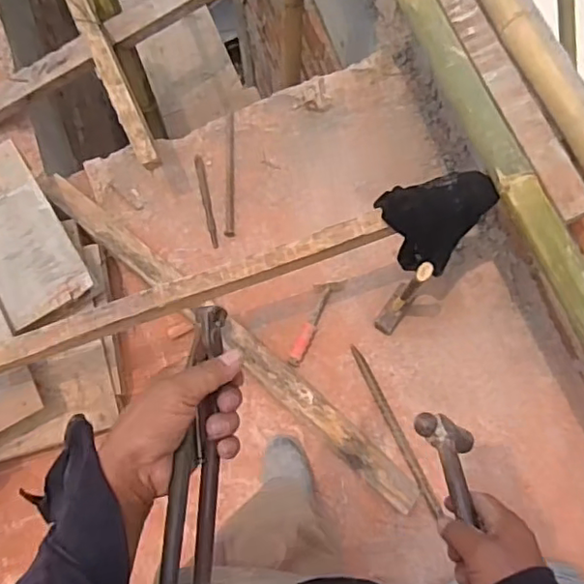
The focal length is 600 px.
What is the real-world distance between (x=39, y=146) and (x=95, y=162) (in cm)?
19.4

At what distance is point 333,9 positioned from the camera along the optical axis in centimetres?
202.3

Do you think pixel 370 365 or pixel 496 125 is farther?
pixel 370 365

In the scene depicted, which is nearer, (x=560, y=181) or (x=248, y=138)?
(x=560, y=181)

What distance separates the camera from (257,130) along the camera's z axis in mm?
1587

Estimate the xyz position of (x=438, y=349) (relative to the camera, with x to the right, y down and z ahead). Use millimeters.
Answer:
(351, 138, 1436)

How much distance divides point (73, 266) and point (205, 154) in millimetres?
462

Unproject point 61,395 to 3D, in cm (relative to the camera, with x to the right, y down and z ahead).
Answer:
(-52.0, 23.5, 135.1)

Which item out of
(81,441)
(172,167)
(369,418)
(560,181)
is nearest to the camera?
(81,441)

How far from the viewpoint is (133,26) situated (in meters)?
1.44

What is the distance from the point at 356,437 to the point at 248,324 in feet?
1.20

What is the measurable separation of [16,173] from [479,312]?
1143 millimetres

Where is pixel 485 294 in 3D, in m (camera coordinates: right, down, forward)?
(0.471, 0.006, 1.455)

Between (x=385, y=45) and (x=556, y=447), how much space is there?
3.632 feet

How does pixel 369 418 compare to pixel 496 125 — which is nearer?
pixel 496 125

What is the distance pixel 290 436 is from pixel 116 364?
1.438 feet

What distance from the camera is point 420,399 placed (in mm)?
1410

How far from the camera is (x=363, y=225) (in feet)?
3.74

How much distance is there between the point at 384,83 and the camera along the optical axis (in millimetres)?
1612

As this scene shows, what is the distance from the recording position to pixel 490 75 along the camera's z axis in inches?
44.90

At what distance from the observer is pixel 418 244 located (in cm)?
117.8

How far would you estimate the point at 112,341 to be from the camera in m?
1.41

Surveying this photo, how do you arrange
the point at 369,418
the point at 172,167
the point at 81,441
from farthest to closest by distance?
the point at 172,167
the point at 369,418
the point at 81,441
